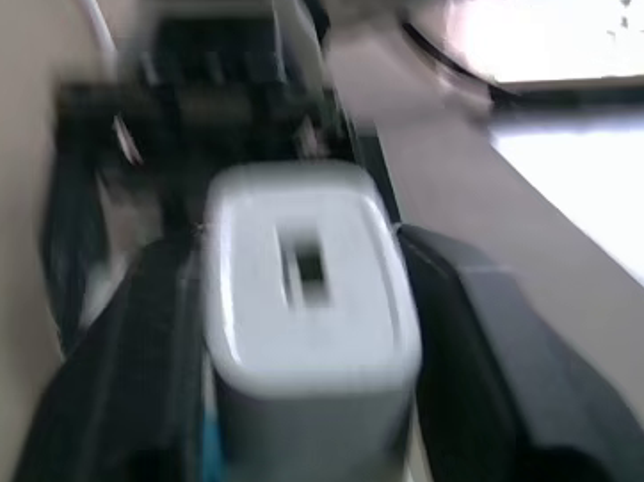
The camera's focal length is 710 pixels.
**The spot at (105, 102) is how far from the spot at (532, 235) (inches)? Roughly is fine. Digits only.**
6

**In this image, which is closer: the spot at (442, 89) or the spot at (102, 326)?**
spot at (102, 326)

**Camera-to-spot at (543, 353) range (inches)? Roughly is fine. Digits only.**
3

**How far into the scene is the spot at (105, 102), counting from the camera (inches)? Roughly is fine. Digits only.**
7

**Does the spot at (632, 424) lie beyond 1.6 inches of the camera?**
yes

**depth of the spot at (632, 278)
(in inches) Roughly is fine. Digits only.**
9

**What is the distance between the camera and the spot at (532, 235) (inches)? Roughly is fine. Digits only.**
10

